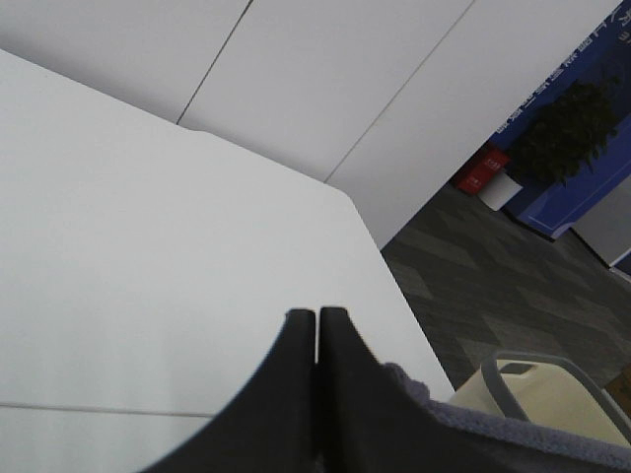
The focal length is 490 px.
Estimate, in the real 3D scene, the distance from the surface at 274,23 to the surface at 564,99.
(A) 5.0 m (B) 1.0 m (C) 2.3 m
A

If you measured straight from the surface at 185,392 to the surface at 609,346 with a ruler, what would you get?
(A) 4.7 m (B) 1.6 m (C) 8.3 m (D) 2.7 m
A

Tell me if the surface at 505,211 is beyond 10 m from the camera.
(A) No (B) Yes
A

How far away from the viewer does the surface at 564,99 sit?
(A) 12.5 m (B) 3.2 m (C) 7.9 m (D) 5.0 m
D

